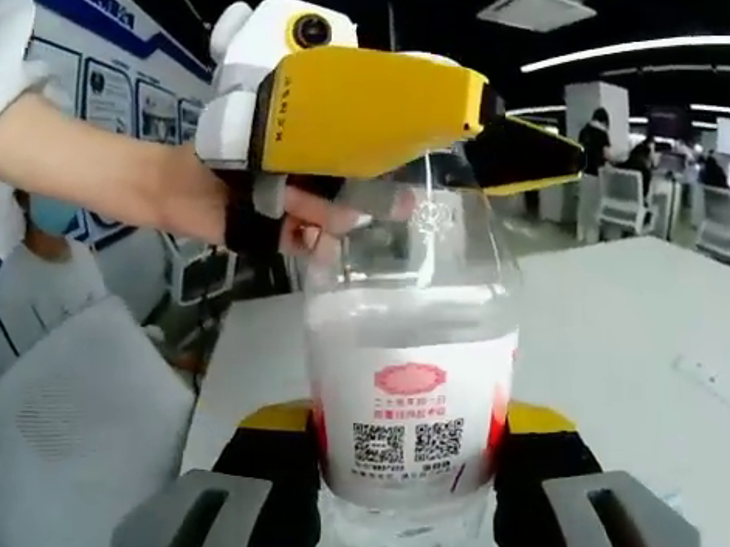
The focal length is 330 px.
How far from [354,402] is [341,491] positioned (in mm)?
34

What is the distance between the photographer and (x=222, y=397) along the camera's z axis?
34.7 cm

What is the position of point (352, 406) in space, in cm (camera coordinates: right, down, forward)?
(-0.3, 3.1, 7.3)

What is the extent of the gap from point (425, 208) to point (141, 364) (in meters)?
0.36

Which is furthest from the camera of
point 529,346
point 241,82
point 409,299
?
point 529,346

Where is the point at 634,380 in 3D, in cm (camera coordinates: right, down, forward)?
(31.0, 13.2, 27.2)

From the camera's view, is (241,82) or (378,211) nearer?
(378,211)

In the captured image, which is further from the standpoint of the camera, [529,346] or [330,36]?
[529,346]

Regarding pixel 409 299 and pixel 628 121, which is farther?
pixel 628 121

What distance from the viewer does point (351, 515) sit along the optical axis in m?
0.08

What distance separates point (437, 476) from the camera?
0.236ft

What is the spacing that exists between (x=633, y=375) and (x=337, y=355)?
1.308ft

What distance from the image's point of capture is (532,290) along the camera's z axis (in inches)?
20.95

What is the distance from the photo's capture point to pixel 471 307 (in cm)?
6.9

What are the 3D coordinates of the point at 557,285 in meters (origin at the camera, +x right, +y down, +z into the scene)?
(0.355, 0.026, 0.535)

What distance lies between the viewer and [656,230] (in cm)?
233.0

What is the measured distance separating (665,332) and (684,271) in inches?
13.54

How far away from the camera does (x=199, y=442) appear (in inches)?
10.92

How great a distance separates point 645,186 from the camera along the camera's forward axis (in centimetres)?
204.5

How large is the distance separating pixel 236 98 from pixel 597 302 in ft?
1.90

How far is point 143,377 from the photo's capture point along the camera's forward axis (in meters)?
0.29

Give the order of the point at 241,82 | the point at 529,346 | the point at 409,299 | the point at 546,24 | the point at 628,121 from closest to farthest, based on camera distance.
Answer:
the point at 409,299, the point at 241,82, the point at 529,346, the point at 546,24, the point at 628,121

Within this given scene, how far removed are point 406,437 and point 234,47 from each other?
16.0 cm
